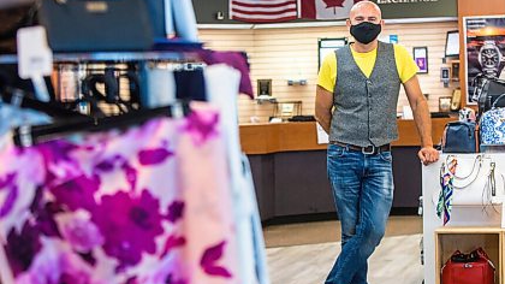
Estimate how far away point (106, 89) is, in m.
2.166
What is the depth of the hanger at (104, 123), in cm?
187.3
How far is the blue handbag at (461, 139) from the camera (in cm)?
577.0
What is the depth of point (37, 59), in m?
1.841
